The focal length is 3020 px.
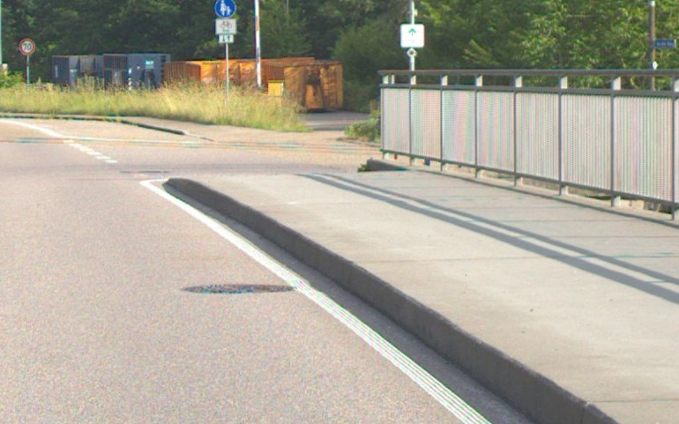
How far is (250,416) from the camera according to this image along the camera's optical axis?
1306cm

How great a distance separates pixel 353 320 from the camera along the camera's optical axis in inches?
713

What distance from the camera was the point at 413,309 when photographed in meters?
18.2

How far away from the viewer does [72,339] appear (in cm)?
1665

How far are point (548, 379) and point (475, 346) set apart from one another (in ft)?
7.22

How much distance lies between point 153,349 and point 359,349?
109 centimetres

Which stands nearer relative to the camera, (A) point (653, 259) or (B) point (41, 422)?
(B) point (41, 422)

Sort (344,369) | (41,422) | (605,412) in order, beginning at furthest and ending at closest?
(344,369) → (41,422) → (605,412)

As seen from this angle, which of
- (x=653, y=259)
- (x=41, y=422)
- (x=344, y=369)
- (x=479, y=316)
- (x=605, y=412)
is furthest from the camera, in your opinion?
(x=653, y=259)

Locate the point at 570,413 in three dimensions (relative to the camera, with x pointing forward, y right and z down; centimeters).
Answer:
(1258, 95, 82)

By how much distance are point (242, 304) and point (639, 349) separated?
543 centimetres

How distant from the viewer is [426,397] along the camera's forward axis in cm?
1370

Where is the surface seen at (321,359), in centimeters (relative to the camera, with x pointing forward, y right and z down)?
(1563, -9, 75)

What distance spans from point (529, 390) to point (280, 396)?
1188mm

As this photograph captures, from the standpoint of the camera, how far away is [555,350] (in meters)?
14.3

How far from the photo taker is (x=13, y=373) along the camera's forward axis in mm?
14776

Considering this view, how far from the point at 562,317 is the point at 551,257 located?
4623 millimetres

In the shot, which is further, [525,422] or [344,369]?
[344,369]

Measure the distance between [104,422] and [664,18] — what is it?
6076cm

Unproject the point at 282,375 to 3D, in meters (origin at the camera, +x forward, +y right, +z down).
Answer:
(14.81, -0.28, 0.79)

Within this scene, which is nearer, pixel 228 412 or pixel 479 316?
pixel 228 412

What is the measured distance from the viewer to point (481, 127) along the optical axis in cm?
3556

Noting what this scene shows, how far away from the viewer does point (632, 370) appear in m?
13.2
